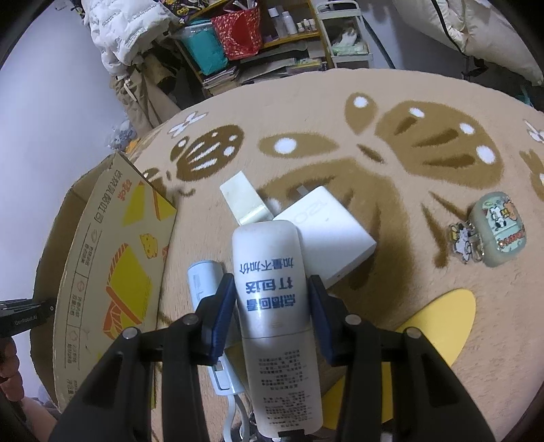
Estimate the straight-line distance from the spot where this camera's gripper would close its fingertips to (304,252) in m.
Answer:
0.03

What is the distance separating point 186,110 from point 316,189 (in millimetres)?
500

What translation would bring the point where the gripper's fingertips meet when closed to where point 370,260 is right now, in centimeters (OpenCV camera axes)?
(7.3, -1.1, 1.3)

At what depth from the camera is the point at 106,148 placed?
0.94 metres

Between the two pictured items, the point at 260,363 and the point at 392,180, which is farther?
the point at 392,180

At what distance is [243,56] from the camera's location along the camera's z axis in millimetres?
722

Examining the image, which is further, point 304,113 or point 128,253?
point 304,113

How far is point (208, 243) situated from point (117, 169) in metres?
0.12

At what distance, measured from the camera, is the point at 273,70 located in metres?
0.85

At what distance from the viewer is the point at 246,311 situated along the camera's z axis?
4.06 inches

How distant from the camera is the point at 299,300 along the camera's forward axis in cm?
10.5

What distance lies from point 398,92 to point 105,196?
1.272 feet

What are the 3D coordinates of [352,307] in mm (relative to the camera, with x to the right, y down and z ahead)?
(58, 57, 132)

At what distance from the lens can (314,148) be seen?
0.709ft

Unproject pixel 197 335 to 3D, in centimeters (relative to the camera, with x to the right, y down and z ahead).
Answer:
(-2.9, 4.3, 7.1)

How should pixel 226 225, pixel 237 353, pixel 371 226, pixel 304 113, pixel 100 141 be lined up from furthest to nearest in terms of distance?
pixel 100 141 > pixel 304 113 > pixel 226 225 > pixel 371 226 > pixel 237 353

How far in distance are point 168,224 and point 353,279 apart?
20.7cm

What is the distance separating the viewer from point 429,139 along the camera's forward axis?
166 millimetres

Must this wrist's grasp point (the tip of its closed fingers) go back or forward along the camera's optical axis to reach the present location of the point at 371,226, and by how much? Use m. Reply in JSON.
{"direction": "forward", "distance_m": 0.025}

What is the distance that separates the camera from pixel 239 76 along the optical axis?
91.4cm

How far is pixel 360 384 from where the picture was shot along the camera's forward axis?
44mm

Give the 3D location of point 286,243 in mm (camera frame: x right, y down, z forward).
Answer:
(8, 9, 114)

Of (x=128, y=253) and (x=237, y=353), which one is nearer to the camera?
(x=237, y=353)

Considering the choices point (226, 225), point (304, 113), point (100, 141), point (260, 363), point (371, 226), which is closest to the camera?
point (260, 363)

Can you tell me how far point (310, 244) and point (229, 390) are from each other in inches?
4.71

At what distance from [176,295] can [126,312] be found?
5.6cm

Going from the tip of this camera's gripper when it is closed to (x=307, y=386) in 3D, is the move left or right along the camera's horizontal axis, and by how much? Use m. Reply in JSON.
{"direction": "right", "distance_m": 0.019}
